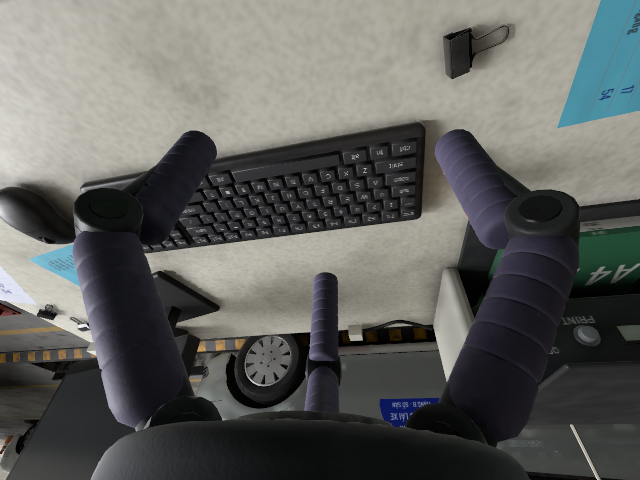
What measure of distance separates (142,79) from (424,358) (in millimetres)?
2198

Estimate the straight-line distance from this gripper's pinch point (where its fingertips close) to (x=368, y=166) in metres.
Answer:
0.22

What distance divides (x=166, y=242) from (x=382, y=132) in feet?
1.14

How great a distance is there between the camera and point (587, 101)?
0.29m

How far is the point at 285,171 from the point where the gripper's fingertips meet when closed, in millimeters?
227

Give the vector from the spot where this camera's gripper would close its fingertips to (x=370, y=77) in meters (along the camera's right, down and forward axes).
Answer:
(0.047, -0.142, 0.152)

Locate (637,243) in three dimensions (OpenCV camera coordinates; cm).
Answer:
(43.6, 0.5, 39.8)

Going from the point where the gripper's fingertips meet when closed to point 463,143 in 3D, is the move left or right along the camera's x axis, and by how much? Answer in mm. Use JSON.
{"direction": "right", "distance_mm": 45}

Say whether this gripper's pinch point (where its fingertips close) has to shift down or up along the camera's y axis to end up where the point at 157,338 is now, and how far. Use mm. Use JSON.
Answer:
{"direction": "down", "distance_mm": 36}

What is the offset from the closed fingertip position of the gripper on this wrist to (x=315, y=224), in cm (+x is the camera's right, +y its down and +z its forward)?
(-0.8, -0.6, 27.3)

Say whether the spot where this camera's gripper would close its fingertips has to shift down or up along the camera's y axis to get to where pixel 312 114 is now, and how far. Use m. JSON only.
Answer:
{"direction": "up", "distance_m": 0.119}

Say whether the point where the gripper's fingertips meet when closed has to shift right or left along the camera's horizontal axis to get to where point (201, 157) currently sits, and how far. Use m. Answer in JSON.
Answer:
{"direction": "left", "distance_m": 0.043}

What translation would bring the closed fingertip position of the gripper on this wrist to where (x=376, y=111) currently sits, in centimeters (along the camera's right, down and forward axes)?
(5.7, -12.0, 17.7)

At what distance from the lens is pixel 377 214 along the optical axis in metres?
0.39

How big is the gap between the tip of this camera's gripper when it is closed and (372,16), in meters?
0.21

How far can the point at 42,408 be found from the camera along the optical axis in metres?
5.54

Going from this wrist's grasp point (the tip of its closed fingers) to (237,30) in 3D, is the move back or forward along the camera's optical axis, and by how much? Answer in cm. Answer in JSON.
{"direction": "forward", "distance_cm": 12.6}

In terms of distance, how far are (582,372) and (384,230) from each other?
0.885ft

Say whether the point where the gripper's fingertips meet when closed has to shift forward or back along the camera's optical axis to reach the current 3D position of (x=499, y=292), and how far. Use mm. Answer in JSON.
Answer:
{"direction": "back", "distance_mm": 68}

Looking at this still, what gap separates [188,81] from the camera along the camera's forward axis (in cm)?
28.8
